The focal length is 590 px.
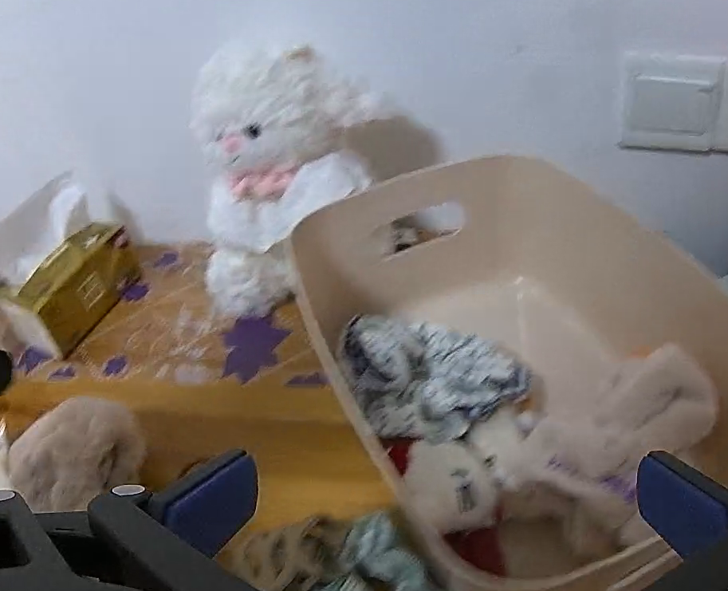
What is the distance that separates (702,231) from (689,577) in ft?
1.81

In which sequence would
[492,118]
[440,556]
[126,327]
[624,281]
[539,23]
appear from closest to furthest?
[440,556] → [624,281] → [539,23] → [492,118] → [126,327]

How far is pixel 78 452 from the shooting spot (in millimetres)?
324

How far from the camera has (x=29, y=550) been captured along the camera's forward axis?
68 millimetres

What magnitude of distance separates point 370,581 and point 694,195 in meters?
0.45

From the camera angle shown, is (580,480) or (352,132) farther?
(352,132)

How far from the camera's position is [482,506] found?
0.29 m

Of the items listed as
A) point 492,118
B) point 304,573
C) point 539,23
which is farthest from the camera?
point 492,118

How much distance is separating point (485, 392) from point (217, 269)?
0.26m

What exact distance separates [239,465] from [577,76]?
44.2cm

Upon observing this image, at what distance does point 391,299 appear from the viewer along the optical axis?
46.3 centimetres

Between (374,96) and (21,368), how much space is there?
0.43 metres

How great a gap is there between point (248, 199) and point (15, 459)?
25.9 cm

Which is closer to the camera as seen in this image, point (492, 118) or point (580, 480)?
point (580, 480)

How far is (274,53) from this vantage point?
0.41 m

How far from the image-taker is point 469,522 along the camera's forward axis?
286 mm

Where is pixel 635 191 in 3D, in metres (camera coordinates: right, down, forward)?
(0.250, -0.100, 0.505)

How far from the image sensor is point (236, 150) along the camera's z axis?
0.43 m

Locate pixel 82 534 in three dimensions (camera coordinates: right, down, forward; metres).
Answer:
(-0.046, 0.037, 0.081)

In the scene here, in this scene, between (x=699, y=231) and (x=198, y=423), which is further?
(x=699, y=231)

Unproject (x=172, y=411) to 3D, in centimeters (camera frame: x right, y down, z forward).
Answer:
(-15.3, 8.9, 44.6)

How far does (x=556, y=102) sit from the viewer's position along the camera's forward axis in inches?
18.38

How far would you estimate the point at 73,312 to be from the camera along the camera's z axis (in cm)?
52.1
